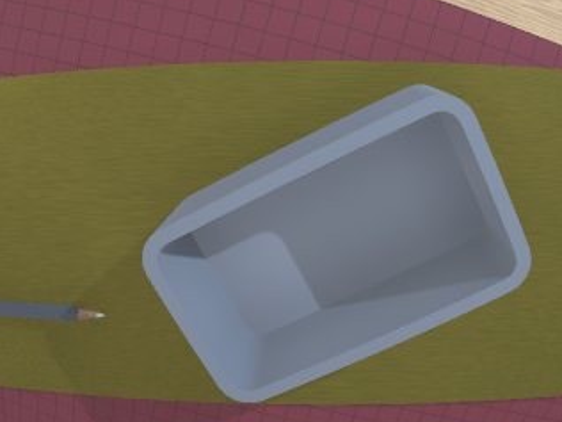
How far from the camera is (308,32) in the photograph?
0.989 feet

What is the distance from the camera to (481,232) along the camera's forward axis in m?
0.32

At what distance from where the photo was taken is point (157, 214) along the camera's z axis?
33.3 cm

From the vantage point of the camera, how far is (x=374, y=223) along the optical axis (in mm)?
320

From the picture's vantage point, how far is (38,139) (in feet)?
1.07

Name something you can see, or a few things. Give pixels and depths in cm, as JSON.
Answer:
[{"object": "pencil", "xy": [31, 310], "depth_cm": 34.6}, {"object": "bin", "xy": [340, 244], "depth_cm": 32.5}]

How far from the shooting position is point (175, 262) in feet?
0.96

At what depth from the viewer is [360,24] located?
298mm

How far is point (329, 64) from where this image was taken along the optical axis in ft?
0.99
